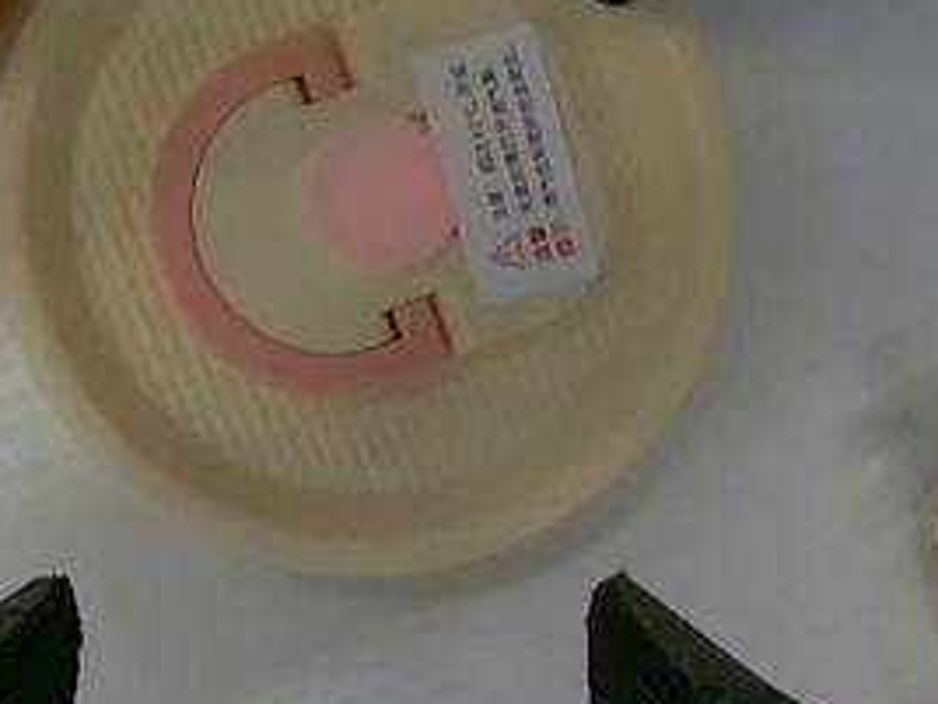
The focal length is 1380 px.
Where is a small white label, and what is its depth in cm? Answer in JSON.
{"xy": [491, 110], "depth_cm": 21.0}
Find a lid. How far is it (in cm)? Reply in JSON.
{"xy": [362, 215], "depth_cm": 20.7}
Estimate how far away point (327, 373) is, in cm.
20.7
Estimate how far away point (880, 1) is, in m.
0.24
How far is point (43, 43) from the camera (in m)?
0.20
